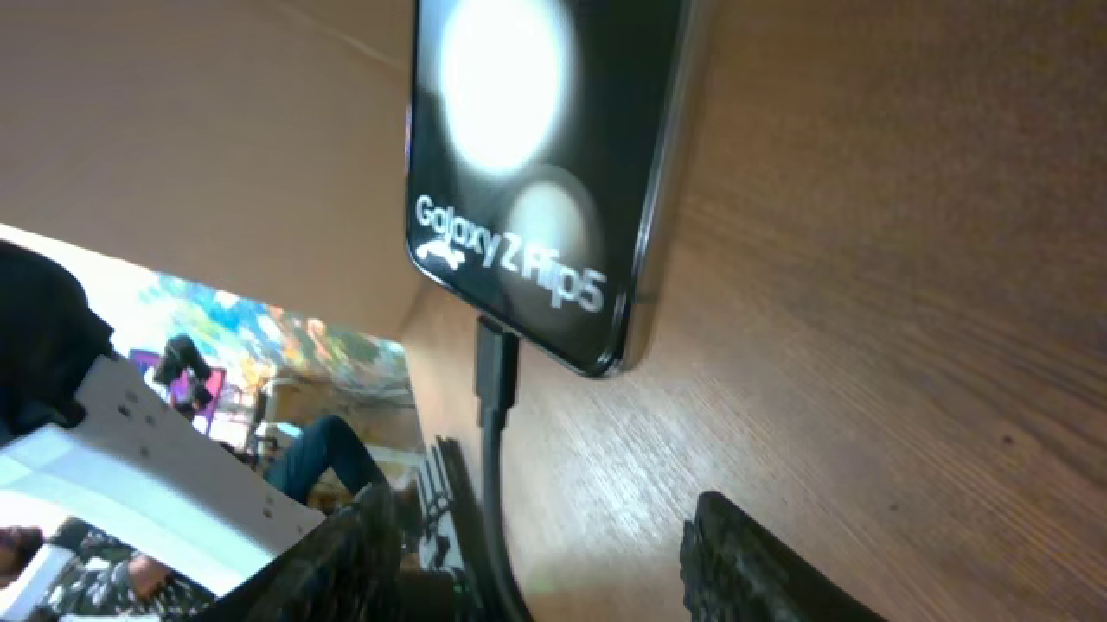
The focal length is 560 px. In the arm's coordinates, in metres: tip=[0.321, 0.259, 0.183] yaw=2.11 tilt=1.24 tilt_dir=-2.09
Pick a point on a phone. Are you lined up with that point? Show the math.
Phone: pixel (550, 78)
Spot straight below the gripper: (1022, 582)
Error right in the picture: about 0.035 m, ignoring height (the point only appears left of the landing spot because of the viewpoint)
Error up in the picture: about 0.060 m
Picture right, in the arm's axes = (cos(yaw), sin(yaw)) = (cos(2.11), sin(2.11)) = (-0.513, 0.858)
Picture up, in the arm's axes = (-sin(yaw), cos(yaw)) = (-0.858, -0.513)
Move = error right * picture right + error up * picture up = 0.035 * (-0.513, 0.858) + 0.060 * (-0.858, -0.513) = (-0.069, -0.001) m
New position = tip + move = (0.321, 0.259) + (-0.069, -0.001) = (0.252, 0.258) m
Length of the move = sqrt((-0.069)^2 + (-0.001)^2) = 0.069 m
Lined up (within 0.02 m)? 0.069 >= 0.02, so no
